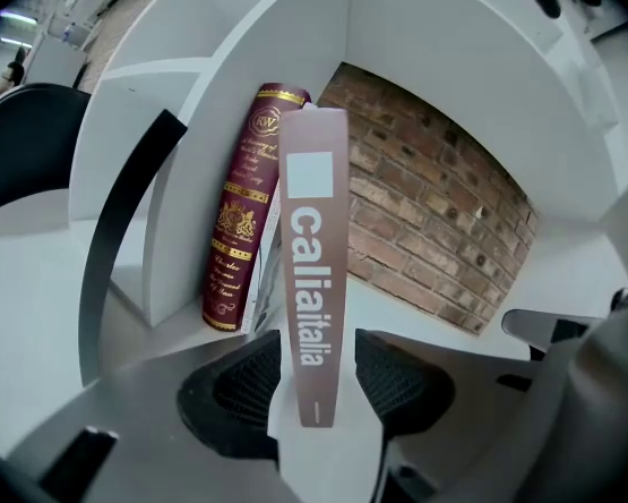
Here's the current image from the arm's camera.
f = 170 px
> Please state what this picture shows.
The picture shows a gripper with black fingertips at a pinkish-brown book labelled "caliaitalia", beside a dark red book with gold decoration in a white shelf unit.
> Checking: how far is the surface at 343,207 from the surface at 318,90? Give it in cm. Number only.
31.2
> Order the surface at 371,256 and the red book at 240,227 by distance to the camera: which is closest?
red book at 240,227
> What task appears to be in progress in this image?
Placing or removing a shelved book
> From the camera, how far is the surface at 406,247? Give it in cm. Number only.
39.5
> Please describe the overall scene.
A wide-angle view looks into a white shelf unit with a brick-patterned surface behind it. A dark red book with gold lettering leans against a divider, and a pinkish-brown book with white lettering stands between the black fingertips of a gripper. Part of a room with ceiling lights is visible in the upper left corner.
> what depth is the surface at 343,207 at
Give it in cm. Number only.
7.5
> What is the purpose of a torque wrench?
A torque wrench is used to tighten a fastener to a specified torque.
